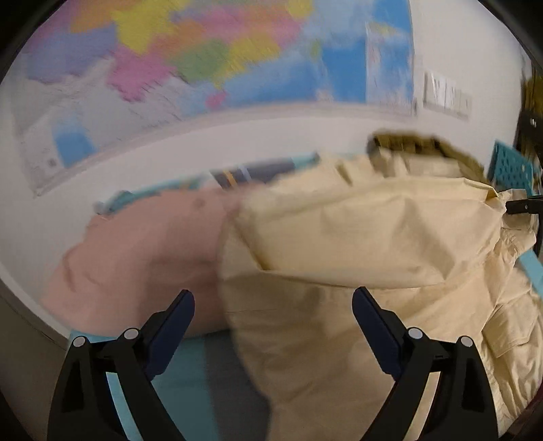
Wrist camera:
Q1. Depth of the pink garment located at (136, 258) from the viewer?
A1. 9.0 inches.

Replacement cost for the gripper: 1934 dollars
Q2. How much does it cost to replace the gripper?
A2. 1934 dollars

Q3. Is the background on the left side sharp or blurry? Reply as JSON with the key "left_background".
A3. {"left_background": "blurry"}

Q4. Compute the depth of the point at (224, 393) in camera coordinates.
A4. 6.0 inches.

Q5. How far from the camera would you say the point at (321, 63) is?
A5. 10.5 inches.

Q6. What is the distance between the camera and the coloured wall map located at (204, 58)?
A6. 9.1 inches.

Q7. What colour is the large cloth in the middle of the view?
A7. The large cloth in the middle is beige.

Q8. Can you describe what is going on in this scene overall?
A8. A gripper with two dark fingers is facing a heap of fabric items in a room with pale walls. A piece of cloth is raised in front of the heap, with its far end at a dark tool at the right edge. A map hangs on the wall behind.

